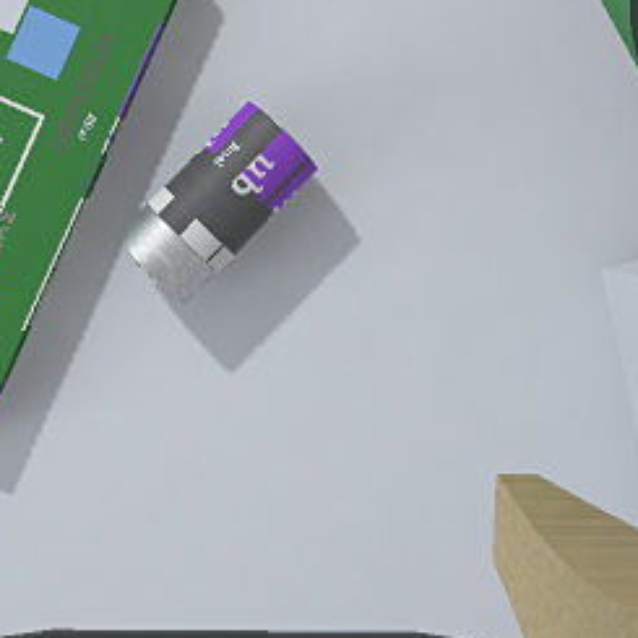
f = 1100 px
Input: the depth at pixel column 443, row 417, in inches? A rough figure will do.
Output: 12 in
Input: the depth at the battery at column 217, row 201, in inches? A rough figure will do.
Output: 11 in
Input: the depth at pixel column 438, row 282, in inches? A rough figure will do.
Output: 12 in
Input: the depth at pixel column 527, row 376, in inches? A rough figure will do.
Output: 12 in
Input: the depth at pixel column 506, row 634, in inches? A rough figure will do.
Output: 13 in
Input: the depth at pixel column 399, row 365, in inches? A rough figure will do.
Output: 12 in
